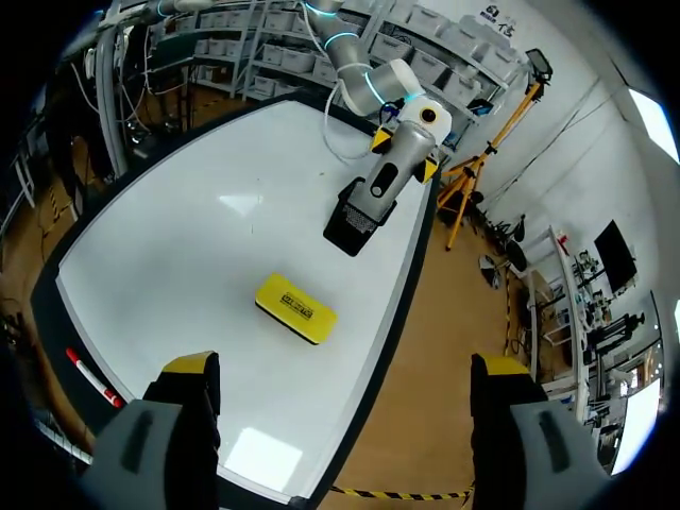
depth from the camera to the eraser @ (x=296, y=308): 281 mm
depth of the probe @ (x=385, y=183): 277 mm
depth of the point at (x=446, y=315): 1426 mm
